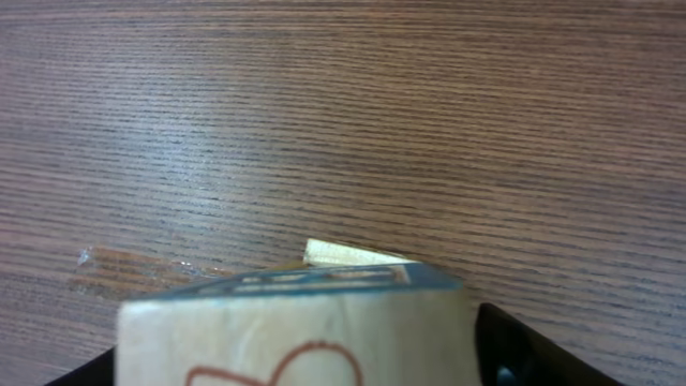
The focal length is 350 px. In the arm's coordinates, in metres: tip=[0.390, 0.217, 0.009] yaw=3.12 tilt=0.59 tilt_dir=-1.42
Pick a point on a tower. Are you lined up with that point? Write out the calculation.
Tower: at (289, 332)
Where the gripper would land: (339, 319)
Gap right in the image ≈ -0.004 m
Gap up in the image ≈ 0.006 m (measured in the arm's xy plane; from this camera angle, the point appears below the landing spot)
Image right, in the arm's axes = (cos(yaw), sin(yaw)) = (cos(3.12), sin(3.12)) = (-1.000, 0.022)
Image up, in the arm's axes = (-sin(yaw), cos(yaw)) = (-0.022, -1.000)
Move = gap right · image right + gap up · image up = -0.004 · (-1.000, 0.022) + 0.006 · (-0.022, -1.000) = (0.004, -0.006) m
Target = tip + move = (0.390, 0.217) + (0.004, -0.006) = (0.394, 0.211) m
Distance to move = √(0.004² + (-0.006)²) = 0.007 m
Lined up (within 0.02 m)? 0.007 < 0.02, so yes
